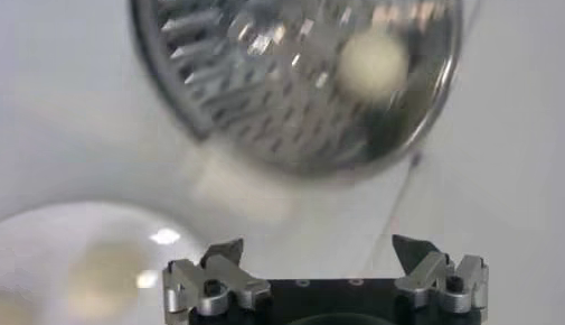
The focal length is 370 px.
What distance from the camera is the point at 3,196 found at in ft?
1.291

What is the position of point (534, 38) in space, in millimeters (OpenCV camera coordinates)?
(377, -185, 526)

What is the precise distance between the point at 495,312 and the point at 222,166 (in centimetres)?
36.1

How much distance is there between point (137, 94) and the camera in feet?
1.427

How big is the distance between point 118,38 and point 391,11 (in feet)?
0.983

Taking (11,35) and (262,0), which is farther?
(11,35)

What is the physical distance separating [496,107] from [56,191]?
0.582m

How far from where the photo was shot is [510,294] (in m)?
0.394

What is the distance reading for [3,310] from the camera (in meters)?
0.394

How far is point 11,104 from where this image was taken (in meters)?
0.392

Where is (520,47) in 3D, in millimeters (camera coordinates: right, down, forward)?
(363, -175, 539)

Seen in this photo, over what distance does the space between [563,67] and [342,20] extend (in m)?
0.331

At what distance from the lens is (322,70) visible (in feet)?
1.206

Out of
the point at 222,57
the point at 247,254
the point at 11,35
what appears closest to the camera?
the point at 222,57

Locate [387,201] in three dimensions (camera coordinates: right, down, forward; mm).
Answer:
(166, 61, 575)

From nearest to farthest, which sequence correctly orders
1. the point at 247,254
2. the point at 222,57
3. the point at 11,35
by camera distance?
the point at 222,57 < the point at 11,35 < the point at 247,254

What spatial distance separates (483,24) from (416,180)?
30.4 centimetres

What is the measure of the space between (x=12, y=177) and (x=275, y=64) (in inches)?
11.58

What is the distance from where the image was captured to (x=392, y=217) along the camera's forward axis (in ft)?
1.900

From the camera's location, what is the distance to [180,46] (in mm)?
311

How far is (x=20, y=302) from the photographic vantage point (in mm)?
399

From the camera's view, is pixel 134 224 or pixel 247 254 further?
pixel 247 254

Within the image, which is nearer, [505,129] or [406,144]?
[406,144]
